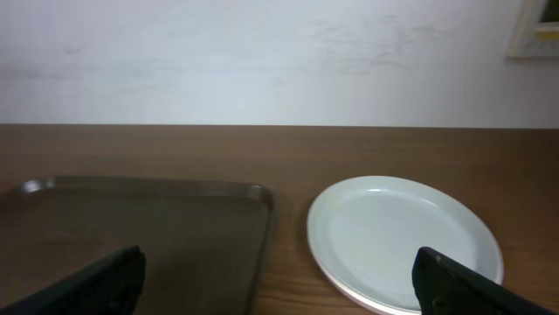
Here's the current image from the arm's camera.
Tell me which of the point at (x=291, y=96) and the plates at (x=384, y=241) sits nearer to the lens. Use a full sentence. Of the two, the point at (x=291, y=96) and the plates at (x=384, y=241), the one nearest the camera is the plates at (x=384, y=241).
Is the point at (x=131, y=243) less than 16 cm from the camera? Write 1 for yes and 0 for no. 0
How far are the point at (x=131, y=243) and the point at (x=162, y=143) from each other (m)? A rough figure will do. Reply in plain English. Straight-line distance, the point at (x=131, y=243) to the point at (x=162, y=143): 0.29 m.
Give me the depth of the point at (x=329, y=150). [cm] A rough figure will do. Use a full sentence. The estimated depth of the point at (x=329, y=150) from the camera is 52 cm.
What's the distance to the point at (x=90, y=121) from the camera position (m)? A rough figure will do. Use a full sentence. Relative to the camera, the point at (x=90, y=121) sits at a depth of 0.70 m.
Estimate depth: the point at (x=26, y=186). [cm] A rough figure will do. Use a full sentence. The distance from the camera to the point at (x=26, y=186) is 44 cm.
